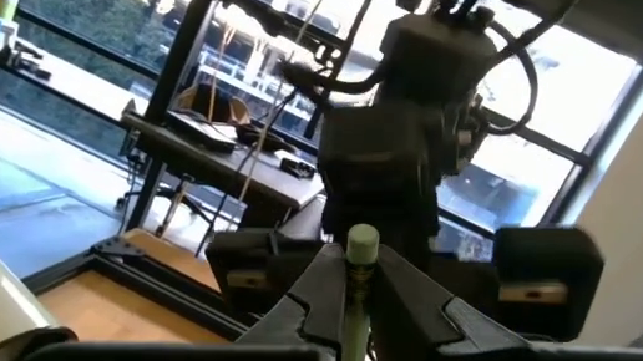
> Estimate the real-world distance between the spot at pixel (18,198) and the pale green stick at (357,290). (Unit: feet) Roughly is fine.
10ft
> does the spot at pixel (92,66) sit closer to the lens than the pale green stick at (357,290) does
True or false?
false
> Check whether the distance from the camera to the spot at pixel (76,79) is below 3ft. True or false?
false
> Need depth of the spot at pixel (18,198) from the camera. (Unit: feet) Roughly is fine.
8ft
